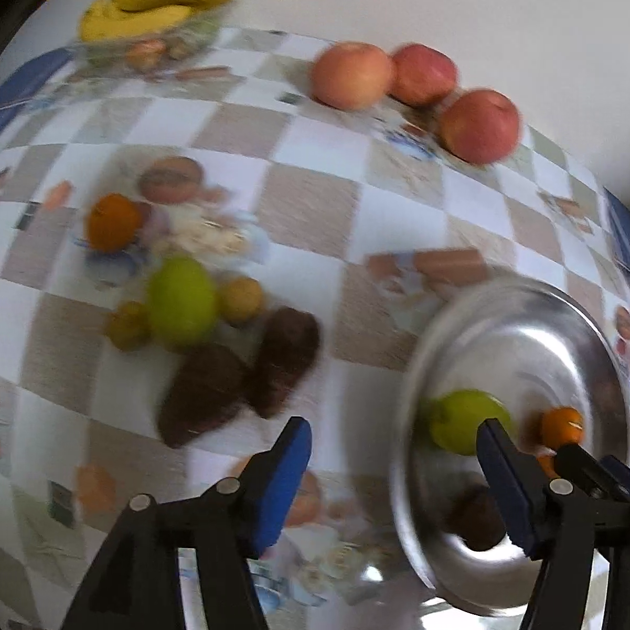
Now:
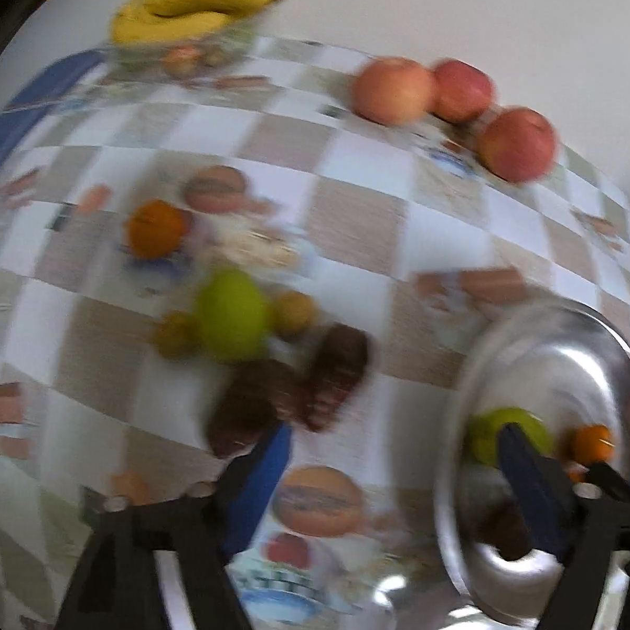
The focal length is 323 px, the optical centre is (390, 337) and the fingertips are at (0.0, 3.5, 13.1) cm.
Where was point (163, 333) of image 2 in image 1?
[116, 323]
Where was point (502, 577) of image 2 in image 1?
[470, 566]
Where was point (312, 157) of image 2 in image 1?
[268, 144]
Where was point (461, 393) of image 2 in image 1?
[414, 376]
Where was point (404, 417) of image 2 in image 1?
[359, 401]
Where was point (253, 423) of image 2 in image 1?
[203, 409]
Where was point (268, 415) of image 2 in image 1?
[216, 401]
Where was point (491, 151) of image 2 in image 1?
[451, 133]
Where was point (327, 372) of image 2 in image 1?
[274, 357]
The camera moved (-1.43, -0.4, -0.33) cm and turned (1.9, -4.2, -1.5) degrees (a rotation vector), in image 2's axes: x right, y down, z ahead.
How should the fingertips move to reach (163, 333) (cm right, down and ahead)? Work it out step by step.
In image 1: (116, 323)
Lens distortion: too large to triangulate
Depth by eye: about 13.3 cm
Right of the camera: about -11.4 cm
Down from the camera: about -0.2 cm
From the fingertips = (right, down, depth) - fingertips = (-11.4, -0.2, 13.3) - (0.0, 3.5, 13.1) = (-11.4, -3.7, 0.2) cm
Is that point where the fingertips would close? no
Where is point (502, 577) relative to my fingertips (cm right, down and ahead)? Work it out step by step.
In image 1: (470, 566)
Lens distortion: too large to triangulate
Depth by eye: about 16.6 cm
Right of the camera: about 7.7 cm
Down from the camera: about 16.5 cm
From the fingertips = (right, down, depth) - fingertips = (7.7, 16.5, 16.6) - (0.0, 3.5, 13.1) = (7.7, 13.0, 3.5) cm
Is that point where the fingertips would close? no
